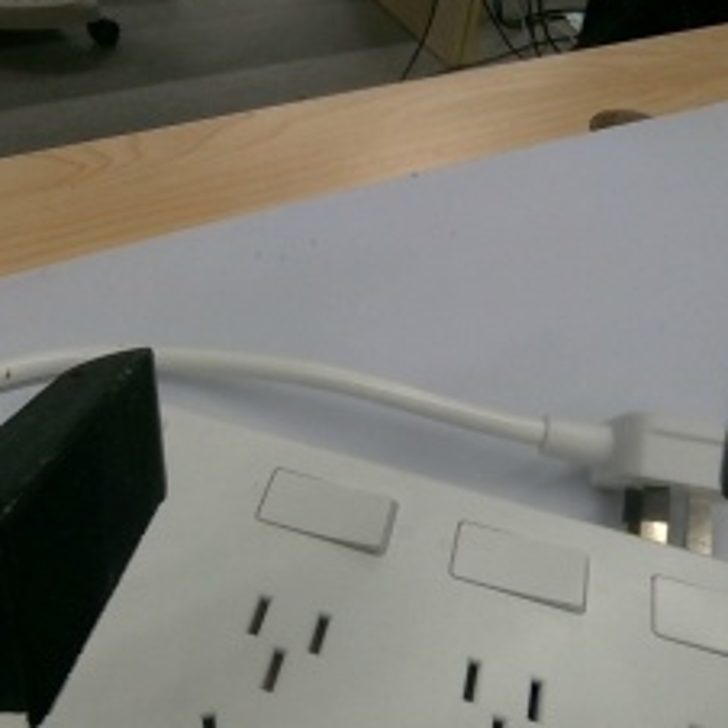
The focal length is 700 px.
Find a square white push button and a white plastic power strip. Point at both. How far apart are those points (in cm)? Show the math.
Square white push button: pixel (314, 507), depth ≈ 15.7 cm
White plastic power strip: pixel (349, 594), depth ≈ 14.6 cm
Offset in the image plane ≈ 1.8 cm
Depth offset = 15.7 - 14.6 = 1.1 cm
Total distance = √(offset in the image plane² + depth offset²) = √(1.8² + 1.1²) = 2.1 cm
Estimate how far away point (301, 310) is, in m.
0.230
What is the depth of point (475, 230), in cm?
26.5
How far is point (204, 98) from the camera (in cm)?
149.6
